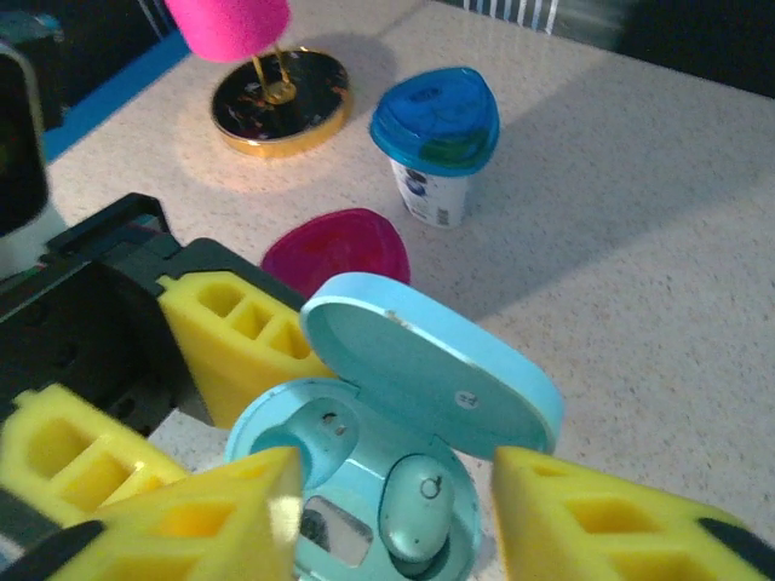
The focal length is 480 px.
Suppose a depth sensor's output is colored so far things are bright and near things are dark. Which of the pale earbud at pixel [418, 513] or the blue-lidded cup shows up darker?
The pale earbud
In image coordinates where y increases downward, which object has the smaller y value: the pale earbud at pixel [418, 513] or the blue-lidded cup?
The blue-lidded cup
A scan reads the image's pixels row by row starting from the top. Which does it reach first, the pale earbud at pixel [418, 513] or the blue-lidded cup?
The blue-lidded cup
